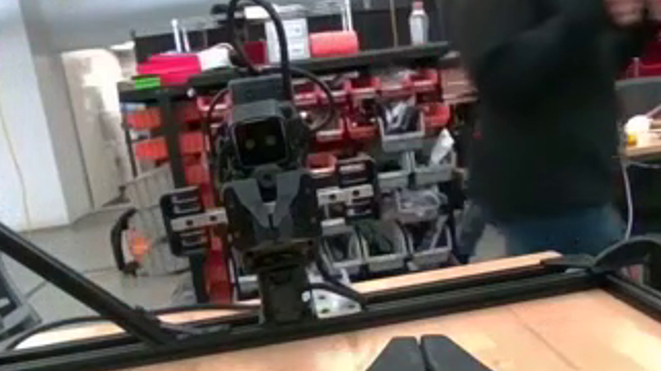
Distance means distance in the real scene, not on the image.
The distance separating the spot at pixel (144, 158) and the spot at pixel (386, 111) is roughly 1.19 meters.
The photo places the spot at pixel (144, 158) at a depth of 2.95 meters.
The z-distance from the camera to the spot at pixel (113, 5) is 5.15 meters.
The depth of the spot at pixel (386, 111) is 2.33 meters.
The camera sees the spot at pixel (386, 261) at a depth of 2.40 meters.
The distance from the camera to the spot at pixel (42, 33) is 5.13 meters.
